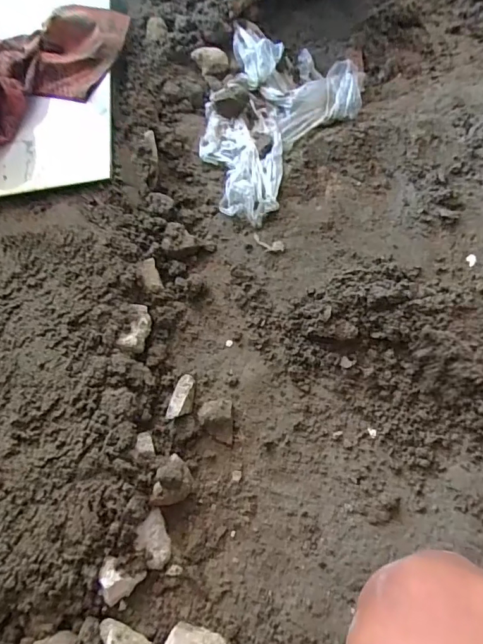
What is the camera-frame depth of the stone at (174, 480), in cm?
57.1
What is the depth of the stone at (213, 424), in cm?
60.8
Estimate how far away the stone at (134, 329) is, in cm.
63.8
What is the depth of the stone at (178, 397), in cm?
61.6
